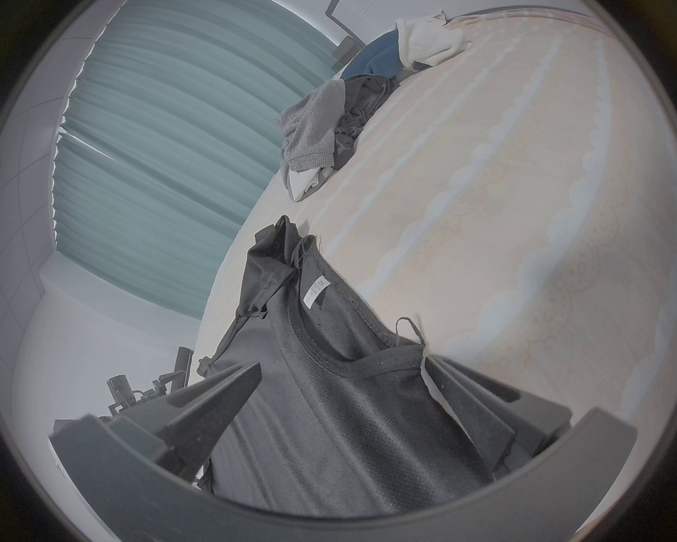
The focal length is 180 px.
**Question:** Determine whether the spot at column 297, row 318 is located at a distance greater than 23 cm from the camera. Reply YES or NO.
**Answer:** NO

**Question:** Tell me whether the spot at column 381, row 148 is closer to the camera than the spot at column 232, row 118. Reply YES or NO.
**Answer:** YES

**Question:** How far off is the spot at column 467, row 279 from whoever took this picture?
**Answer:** 8.7 cm

